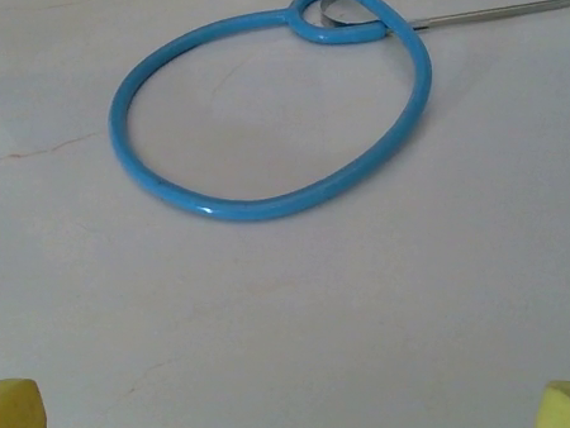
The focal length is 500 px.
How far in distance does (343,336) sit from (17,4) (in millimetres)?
383

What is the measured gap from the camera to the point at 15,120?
29.1cm

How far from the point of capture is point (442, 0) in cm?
29.9

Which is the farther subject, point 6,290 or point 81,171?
point 81,171

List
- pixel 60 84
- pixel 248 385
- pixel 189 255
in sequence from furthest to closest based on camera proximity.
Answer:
pixel 60 84 → pixel 189 255 → pixel 248 385

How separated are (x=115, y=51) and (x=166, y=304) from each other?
0.657ft

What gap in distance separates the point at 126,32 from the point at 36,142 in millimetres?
107

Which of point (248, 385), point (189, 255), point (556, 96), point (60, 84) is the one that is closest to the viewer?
point (248, 385)

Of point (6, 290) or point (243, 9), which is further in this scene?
point (243, 9)

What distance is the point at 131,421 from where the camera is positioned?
0.165m

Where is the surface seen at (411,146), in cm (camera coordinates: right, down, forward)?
(5.7, -3.1, 22.7)

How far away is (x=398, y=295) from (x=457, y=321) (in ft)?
0.072

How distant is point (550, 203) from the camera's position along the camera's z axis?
0.196 meters

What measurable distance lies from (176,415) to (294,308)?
0.181 ft

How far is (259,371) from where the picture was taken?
0.170m

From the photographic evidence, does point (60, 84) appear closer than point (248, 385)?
No

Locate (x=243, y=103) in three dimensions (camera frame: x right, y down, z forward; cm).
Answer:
(-2.2, -5.9, 26.6)

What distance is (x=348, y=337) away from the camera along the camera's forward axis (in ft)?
0.568

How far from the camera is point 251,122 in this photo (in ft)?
0.837

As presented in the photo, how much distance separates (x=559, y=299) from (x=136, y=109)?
226 mm

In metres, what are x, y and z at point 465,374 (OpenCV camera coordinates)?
(0.058, 0.052, 0.159)

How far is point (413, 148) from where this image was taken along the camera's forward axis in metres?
0.225

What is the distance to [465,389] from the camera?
6.13 inches
